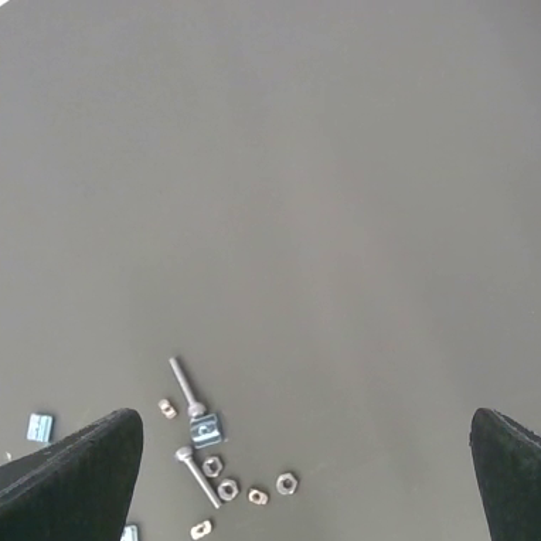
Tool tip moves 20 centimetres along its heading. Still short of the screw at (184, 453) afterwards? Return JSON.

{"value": false}

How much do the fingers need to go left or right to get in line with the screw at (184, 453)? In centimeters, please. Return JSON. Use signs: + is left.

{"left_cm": 8.9}

